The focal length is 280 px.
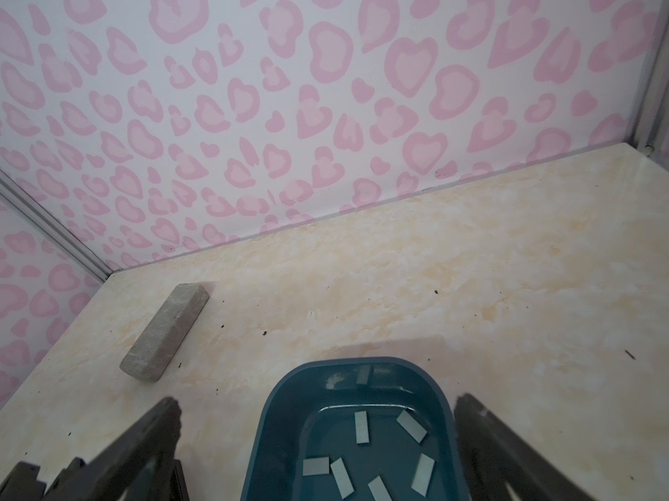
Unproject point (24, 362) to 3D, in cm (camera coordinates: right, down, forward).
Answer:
(-72.2, 24.3, 59.7)

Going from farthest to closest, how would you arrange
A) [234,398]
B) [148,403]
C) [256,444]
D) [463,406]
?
[148,403]
[234,398]
[256,444]
[463,406]

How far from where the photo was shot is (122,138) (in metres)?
0.526

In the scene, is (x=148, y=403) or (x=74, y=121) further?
(x=74, y=121)

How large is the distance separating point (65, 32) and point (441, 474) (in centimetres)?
74.8

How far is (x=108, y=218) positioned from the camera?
2.164 ft

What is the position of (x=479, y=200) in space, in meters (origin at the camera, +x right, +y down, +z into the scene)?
(0.222, -0.072, 0.452)

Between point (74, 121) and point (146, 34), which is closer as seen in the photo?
point (146, 34)

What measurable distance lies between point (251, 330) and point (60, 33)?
0.545 meters

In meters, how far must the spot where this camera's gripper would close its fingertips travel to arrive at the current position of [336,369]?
0.186

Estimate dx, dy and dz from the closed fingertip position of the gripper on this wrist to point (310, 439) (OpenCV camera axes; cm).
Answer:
(-1.8, 13.1, 19.2)

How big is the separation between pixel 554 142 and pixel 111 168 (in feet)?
2.745

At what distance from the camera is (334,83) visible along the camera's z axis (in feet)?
1.458

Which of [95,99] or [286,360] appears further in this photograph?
[95,99]

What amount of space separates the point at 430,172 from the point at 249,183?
1.153ft

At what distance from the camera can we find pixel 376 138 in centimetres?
49.5

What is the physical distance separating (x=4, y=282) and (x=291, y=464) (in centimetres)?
79.5

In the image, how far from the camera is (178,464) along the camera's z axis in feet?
1.013

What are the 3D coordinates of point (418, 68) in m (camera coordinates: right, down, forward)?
(0.121, -0.251, 0.425)

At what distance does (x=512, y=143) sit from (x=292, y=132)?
0.367m

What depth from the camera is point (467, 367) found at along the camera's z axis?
0.294m

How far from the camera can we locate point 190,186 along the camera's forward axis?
1.916ft

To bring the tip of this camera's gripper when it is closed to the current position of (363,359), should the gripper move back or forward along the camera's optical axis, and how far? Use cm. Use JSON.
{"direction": "forward", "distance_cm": 17.0}

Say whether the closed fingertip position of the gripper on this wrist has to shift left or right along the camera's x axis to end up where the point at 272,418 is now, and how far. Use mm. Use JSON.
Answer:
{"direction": "left", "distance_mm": 51}

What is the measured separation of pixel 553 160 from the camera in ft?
1.592

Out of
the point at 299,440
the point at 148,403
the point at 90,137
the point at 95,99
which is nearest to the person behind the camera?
the point at 299,440

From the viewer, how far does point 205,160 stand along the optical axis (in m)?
0.542
